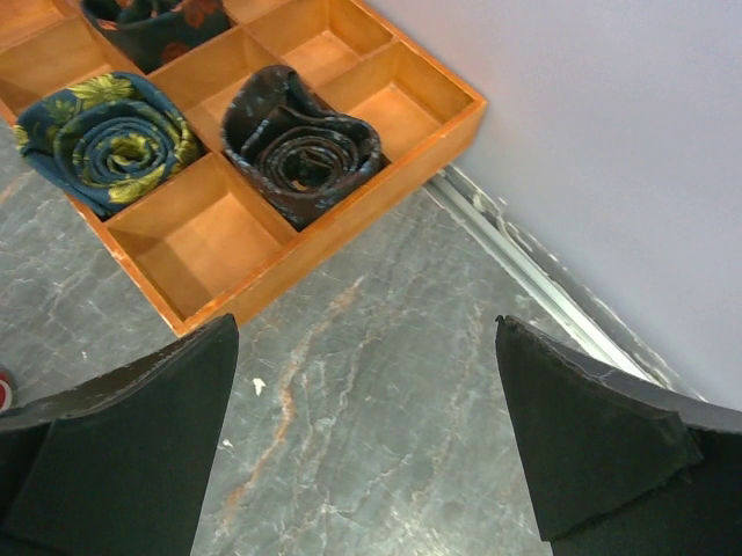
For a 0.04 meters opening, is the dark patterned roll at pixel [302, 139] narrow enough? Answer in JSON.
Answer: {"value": false}
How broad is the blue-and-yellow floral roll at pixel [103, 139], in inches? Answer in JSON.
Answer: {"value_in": 3.4}
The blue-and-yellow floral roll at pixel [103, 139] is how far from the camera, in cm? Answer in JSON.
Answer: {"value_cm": 30.1}
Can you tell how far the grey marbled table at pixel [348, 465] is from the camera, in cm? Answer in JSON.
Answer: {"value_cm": 27.2}
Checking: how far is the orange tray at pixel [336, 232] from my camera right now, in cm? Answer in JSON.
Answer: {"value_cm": 29.6}
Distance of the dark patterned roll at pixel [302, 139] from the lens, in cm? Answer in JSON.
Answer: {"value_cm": 31.0}
